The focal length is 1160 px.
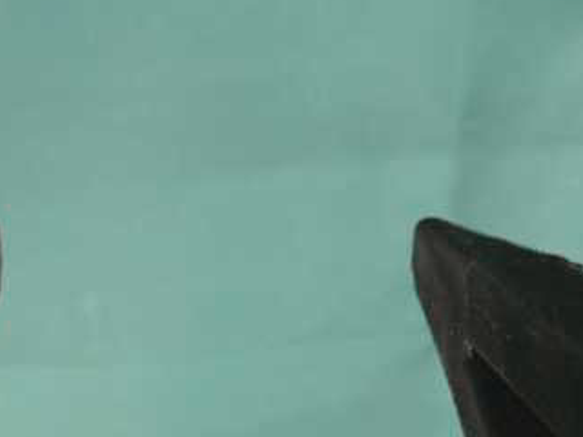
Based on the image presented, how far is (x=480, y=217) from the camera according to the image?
1.427ft

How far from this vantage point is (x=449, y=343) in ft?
0.502

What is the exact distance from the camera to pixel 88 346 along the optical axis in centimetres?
42.7

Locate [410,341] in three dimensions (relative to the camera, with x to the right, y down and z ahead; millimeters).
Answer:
(46, 48, 456)

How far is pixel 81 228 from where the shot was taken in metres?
0.404

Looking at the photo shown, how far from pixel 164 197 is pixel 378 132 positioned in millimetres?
78

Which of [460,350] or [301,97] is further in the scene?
[301,97]

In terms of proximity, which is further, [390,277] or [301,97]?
[390,277]

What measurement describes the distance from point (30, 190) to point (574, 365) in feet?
1.005

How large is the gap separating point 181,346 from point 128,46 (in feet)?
0.397

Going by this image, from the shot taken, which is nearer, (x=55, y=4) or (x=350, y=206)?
(x=55, y=4)

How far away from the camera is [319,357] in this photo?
1.479 ft

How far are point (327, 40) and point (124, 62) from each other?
68 mm

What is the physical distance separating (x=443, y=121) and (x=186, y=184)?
9.3cm

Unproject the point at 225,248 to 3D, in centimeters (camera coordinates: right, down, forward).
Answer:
(-2.4, 1.1, 41.9)

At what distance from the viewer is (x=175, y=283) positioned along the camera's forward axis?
1.384 feet

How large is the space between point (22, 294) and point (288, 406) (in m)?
0.116

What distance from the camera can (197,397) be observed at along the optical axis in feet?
1.471

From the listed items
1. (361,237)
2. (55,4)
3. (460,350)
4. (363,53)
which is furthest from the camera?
(361,237)

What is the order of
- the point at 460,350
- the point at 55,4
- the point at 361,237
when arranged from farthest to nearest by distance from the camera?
1. the point at 361,237
2. the point at 55,4
3. the point at 460,350

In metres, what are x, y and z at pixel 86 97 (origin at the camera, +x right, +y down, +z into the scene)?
(-0.068, -0.040, 0.381)

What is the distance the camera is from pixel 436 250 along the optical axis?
155 mm

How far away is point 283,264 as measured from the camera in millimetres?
428
